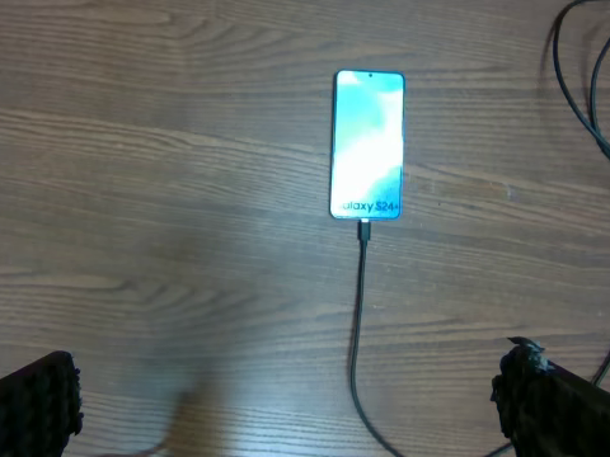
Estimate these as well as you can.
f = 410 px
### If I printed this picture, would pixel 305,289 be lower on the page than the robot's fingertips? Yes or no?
no

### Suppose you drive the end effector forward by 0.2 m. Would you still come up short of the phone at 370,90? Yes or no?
yes

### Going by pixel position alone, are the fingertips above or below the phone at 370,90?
below

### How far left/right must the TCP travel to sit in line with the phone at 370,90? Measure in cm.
9.9 cm to the right

